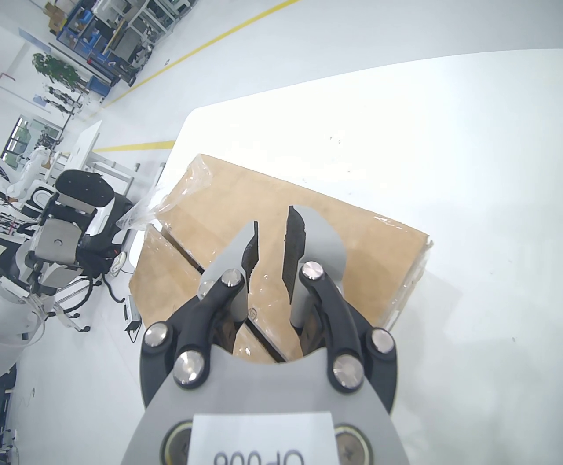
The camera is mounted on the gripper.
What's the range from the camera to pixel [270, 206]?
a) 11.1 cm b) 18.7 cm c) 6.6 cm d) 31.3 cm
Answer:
b
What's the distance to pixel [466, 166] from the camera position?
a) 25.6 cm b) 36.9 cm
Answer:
a
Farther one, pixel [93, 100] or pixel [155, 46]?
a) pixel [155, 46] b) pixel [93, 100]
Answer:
b
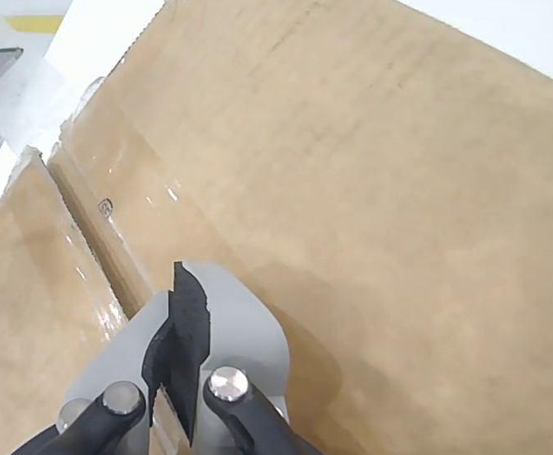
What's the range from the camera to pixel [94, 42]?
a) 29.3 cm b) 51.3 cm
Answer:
b
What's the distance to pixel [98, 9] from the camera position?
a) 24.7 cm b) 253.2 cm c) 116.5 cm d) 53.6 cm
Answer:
d
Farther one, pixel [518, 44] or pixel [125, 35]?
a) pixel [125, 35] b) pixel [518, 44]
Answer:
a
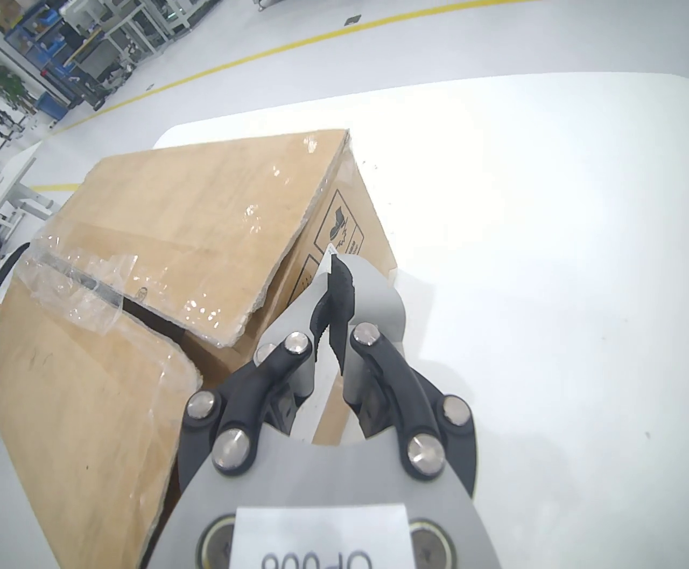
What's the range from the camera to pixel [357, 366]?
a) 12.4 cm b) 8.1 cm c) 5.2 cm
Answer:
b
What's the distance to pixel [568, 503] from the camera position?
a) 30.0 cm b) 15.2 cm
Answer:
b
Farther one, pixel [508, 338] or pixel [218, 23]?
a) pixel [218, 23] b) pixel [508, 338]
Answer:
a
